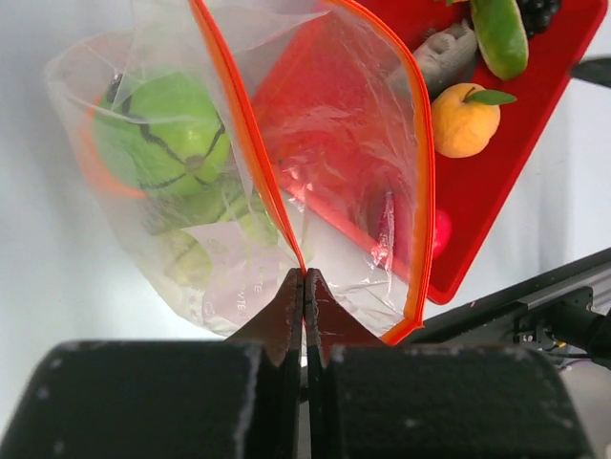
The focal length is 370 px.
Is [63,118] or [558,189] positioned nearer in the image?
[63,118]

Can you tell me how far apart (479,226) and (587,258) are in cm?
40.5

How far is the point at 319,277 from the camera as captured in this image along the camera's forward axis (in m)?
0.136

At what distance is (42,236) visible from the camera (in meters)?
0.297

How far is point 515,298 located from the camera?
1.948 ft

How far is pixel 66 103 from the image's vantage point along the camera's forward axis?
290 millimetres

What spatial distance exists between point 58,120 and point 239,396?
0.338 metres

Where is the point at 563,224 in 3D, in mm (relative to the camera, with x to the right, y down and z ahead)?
(423, -14, 612)

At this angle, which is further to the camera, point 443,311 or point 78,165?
point 443,311

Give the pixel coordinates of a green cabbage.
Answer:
[186,258]

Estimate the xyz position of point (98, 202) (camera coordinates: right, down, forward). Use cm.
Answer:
(-17.7, -2.5, 31.2)

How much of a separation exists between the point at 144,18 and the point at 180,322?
0.270 meters

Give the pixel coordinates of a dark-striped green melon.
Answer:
(166,134)

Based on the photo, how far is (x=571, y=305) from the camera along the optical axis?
61.1cm

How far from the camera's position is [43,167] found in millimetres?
291

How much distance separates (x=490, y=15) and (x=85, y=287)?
506 millimetres

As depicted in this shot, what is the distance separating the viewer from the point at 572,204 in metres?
0.615

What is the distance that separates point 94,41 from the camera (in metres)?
0.294

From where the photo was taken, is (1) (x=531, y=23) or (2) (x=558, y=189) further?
(2) (x=558, y=189)
